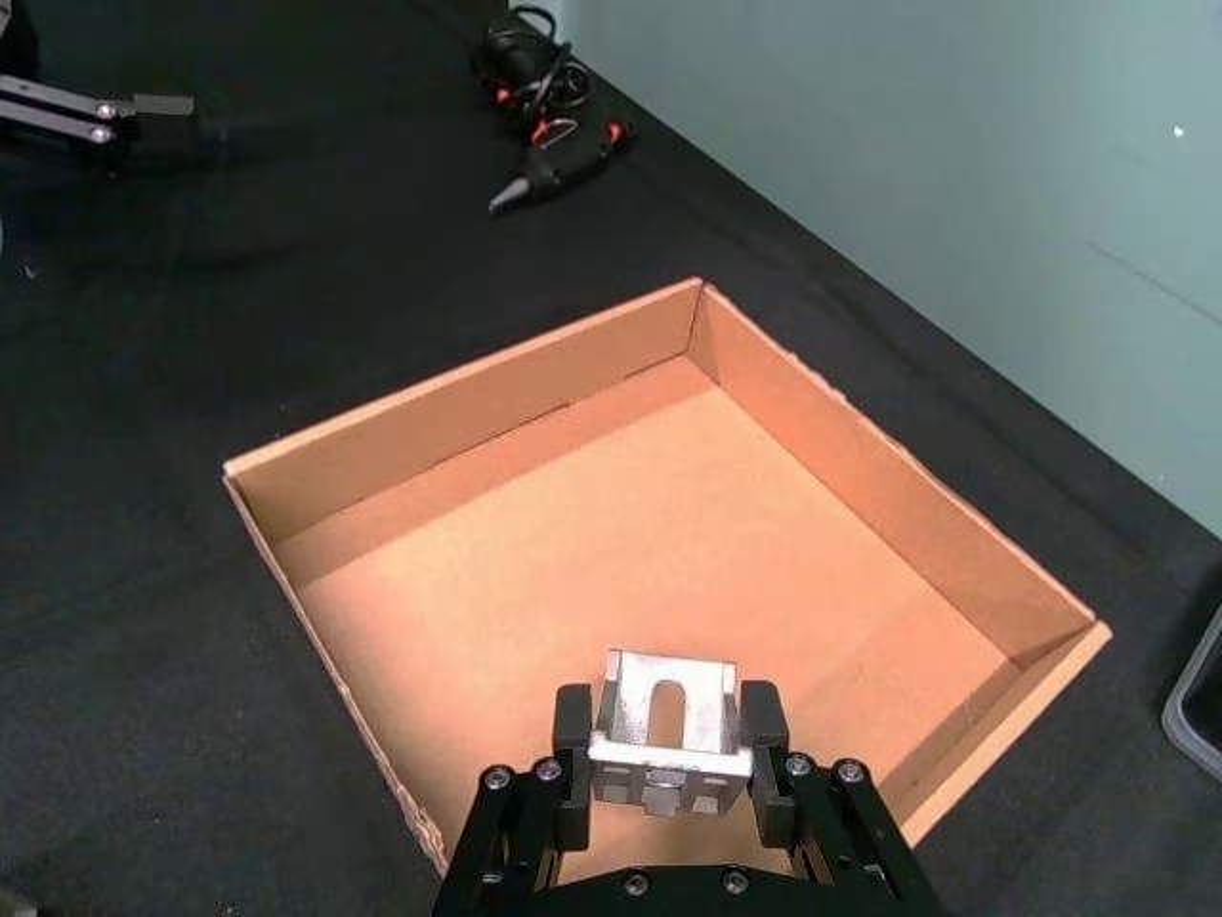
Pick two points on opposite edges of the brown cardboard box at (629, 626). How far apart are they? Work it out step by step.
Actual size ≈ 21.1 cm
Endpoints: (364, 736), (952, 494)
Size in the image = sqrt((952 - 364)^2 + (736 - 494)^2) = 636 px
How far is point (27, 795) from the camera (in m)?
0.203
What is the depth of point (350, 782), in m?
0.214
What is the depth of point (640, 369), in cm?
33.6
